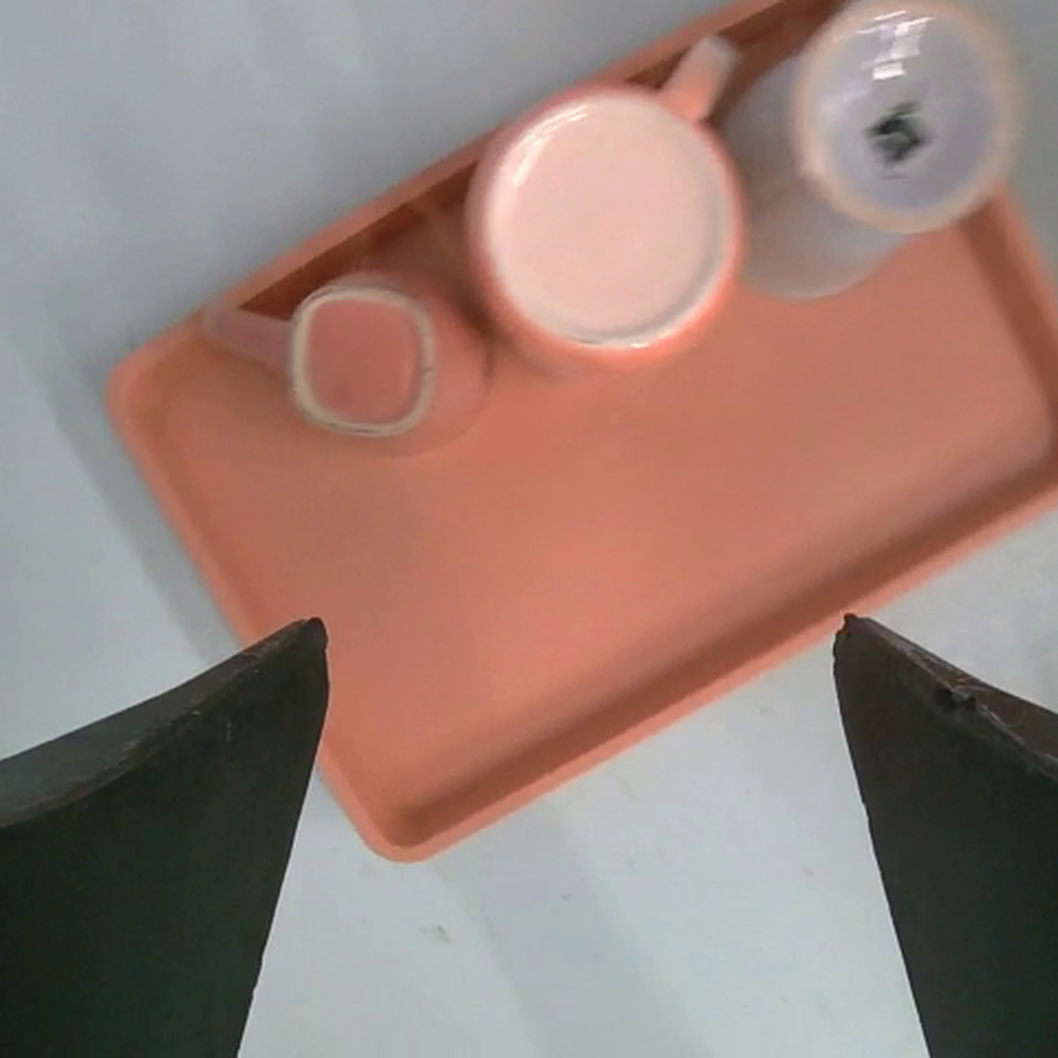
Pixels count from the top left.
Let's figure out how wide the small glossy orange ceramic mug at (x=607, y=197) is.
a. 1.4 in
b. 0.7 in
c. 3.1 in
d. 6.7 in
c
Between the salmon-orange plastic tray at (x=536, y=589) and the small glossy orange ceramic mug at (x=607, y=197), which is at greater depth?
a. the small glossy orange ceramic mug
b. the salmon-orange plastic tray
b
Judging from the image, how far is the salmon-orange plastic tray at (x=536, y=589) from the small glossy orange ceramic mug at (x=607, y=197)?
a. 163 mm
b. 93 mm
a
